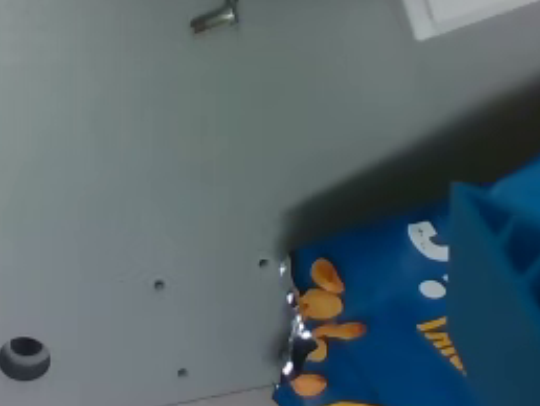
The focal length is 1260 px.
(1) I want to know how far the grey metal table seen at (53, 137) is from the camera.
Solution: 40.2 cm
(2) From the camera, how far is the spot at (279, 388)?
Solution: 42.0 cm
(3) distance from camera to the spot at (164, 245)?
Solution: 42.5 cm
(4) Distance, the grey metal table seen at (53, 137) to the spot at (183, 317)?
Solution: 8.1 cm
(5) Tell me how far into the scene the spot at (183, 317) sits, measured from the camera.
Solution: 43.9 cm
